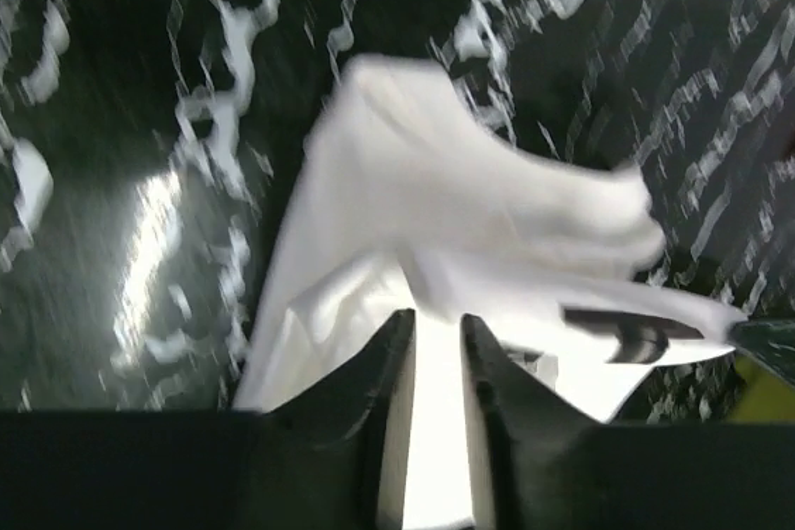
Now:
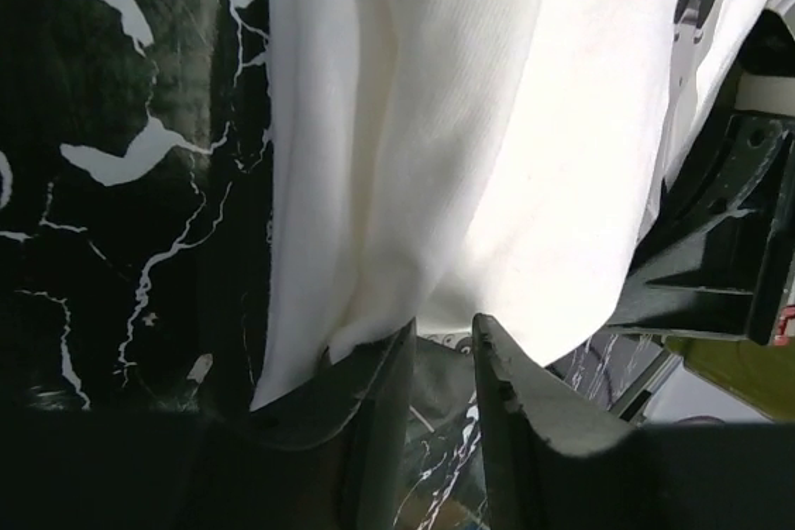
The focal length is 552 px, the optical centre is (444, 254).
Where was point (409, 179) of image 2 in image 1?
[286, 374]
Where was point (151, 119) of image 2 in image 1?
[180, 331]
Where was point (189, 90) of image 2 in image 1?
[197, 323]
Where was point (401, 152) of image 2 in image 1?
[285, 362]
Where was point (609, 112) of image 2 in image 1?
[432, 359]
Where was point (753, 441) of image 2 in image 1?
on the gripper
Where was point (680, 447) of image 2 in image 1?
on the gripper
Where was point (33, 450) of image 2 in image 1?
on the gripper
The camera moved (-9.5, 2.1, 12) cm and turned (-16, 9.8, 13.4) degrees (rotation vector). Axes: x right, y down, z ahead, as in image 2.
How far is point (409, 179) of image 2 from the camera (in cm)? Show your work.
Match in image 1: (286, 374)
Lens distortion: small
Corrected for the turn = (286, 374) rotated by (16, -9.8, -13.4) degrees = (201, 267)
Parallax in x = 201 - 409 = -208 px
Pixels from centre = 201 - 444 = -243 px
Depth = (focal length × move right - pixels from centre × move ahead) / parallax = (552 × (-9.5) - (-243) × 12) / (-208) = (-5244 - (-2916)) / (-208) = -2328 / (-208) = 11.2 cm
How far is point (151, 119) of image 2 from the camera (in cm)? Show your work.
Match in image 1: (180, 331)
Lens distortion: small
Corrected for the turn = (180, 331) rotated by (16, -9.8, -13.4) degrees = (68, 253)
Parallax in y = 253 - 119 = 134 px
Pixels from centre = 253 - 254 = -1 px
Depth = (focal length × move down - pixels from centre × move ahead) / parallax = (552 × 2.1 - (-1) × 12) / 134 = (1159.2 - (-12)) / 134 = 1171.2 / 134 = 8.7 cm
